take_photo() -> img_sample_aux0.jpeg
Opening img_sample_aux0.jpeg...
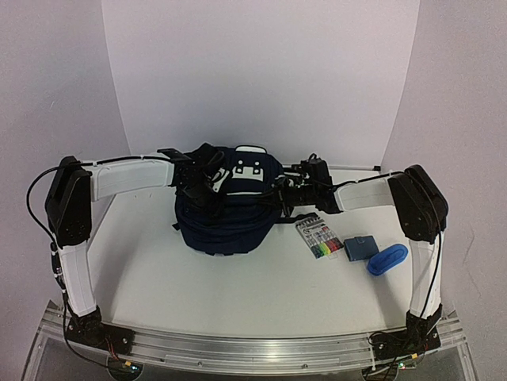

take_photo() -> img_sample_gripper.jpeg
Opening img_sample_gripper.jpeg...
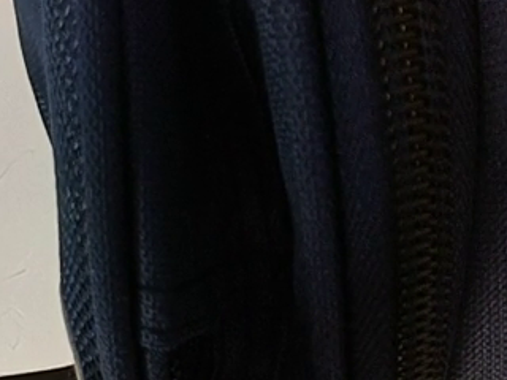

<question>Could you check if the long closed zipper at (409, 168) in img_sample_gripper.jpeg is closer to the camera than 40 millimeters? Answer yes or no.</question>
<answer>No.</answer>
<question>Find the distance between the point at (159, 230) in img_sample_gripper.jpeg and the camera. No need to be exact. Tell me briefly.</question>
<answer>About 70 millimeters from the camera.</answer>
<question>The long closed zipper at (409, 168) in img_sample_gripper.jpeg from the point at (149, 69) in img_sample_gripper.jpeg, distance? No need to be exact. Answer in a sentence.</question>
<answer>My estimate is 37 millimeters.</answer>
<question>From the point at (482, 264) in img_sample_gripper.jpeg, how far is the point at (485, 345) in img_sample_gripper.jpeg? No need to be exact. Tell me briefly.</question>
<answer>Estimated: 15 millimeters.</answer>
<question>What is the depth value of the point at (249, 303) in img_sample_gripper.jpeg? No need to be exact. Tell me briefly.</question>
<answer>Around 82 millimeters.</answer>
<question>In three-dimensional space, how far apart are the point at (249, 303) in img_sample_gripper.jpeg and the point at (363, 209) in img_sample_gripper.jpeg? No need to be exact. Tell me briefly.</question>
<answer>22 millimeters</answer>
